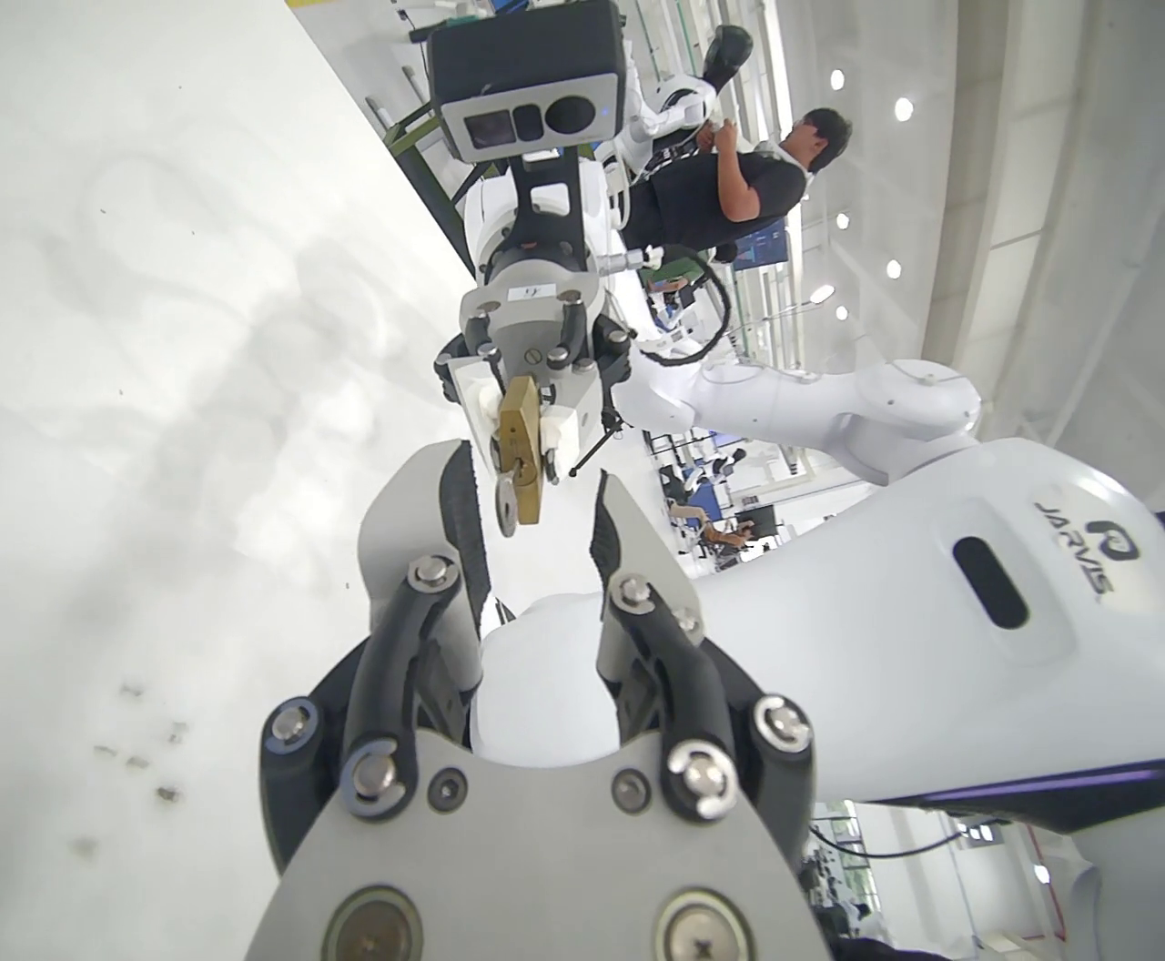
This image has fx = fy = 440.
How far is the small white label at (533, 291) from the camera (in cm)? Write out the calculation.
Physical size ≈ 2.3 cm
Endpoints: (508, 295), (556, 289)
Size in the image = sqrt((556 - 508)^2 + (295 - 289)^2) = 48 px
Distance from the camera = focal length * physical size / size in the image = 440 * 2.3 / 48 = 21.1 cm
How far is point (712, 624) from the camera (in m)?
0.397
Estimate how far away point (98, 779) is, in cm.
14.6
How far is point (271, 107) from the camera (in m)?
0.339
